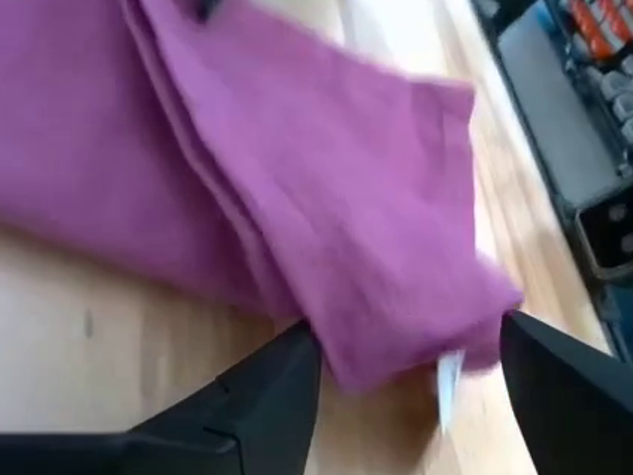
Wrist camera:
* **closer: the spot at pixel x=164, y=30 or the spot at pixel x=15, y=214:** spot at pixel x=15, y=214
* **est. distance the spot at pixel x=278, y=292 to the spot at pixel x=164, y=30 (centimetres):** 9
* **the spot at pixel x=618, y=233 depth beyond the spot at pixel x=278, y=292 (centimetres):** 11
* **front-most of the spot at pixel x=459, y=438, the spot at pixel x=12, y=84:** spot at pixel x=12, y=84
* **distance camera to the spot at pixel x=124, y=418 (centimetres):** 11
* **measured distance the spot at pixel x=12, y=84 to the spot at pixel x=618, y=233 (centimetres):** 27
